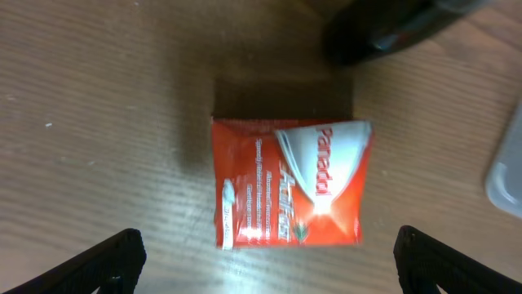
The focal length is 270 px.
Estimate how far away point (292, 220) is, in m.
0.142
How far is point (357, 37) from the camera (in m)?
0.120
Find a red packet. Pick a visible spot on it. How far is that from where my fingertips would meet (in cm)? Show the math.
Where the fingertips would meet: pixel (260, 241), depth ≈ 9.5 cm
Red packet: pixel (290, 163), depth ≈ 13.4 cm
Ahead = object depth - fingertip depth = 13.4 - 9.5 = 3.9 cm
Right of the fingertips ≈ 1.5 cm
Down from the fingertips ≈ -2.6 cm
Straight-line distance = sqrt(ahead^2 + right^2 + down^2) = sqrt(3.9^2 + 1.5^2 + (-2.6)^2) = 4.9 cm
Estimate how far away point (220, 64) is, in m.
0.158
